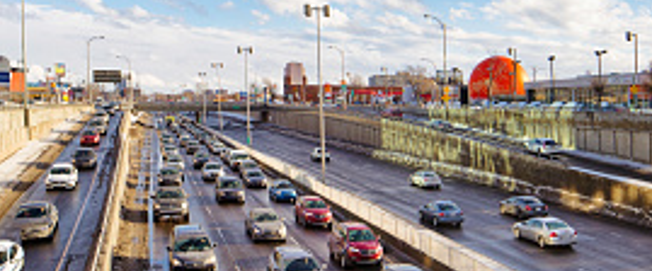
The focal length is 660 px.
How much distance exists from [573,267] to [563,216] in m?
11.5

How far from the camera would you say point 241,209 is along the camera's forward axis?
3975 centimetres

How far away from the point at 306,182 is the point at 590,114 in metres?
32.0

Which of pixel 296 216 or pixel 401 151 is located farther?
pixel 401 151

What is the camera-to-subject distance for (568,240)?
28531 mm

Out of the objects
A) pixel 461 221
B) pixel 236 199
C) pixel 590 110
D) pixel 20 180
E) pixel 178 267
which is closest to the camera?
pixel 178 267

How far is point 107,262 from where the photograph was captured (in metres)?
22.1

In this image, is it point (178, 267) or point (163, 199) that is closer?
point (178, 267)

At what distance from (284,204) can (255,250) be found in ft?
41.6

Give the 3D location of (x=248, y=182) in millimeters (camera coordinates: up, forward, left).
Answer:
(-3281, 49000, 5433)

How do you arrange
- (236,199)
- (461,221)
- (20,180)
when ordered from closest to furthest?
(461,221) → (236,199) → (20,180)

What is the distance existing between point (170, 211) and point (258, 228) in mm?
7284

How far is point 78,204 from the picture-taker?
41.8m

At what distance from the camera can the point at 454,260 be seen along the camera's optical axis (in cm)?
2207

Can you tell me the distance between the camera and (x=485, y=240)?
3077cm

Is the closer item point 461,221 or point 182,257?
point 182,257

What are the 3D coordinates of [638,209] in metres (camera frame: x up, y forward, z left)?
(-3.76, 33.40, -16.16)

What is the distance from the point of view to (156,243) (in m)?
30.4

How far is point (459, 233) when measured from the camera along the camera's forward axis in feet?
107

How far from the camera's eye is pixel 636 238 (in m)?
30.6

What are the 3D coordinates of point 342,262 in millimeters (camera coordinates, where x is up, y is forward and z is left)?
(-4683, 25287, -732)

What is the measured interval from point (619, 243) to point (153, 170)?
4130cm

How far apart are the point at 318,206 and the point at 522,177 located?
18133 millimetres
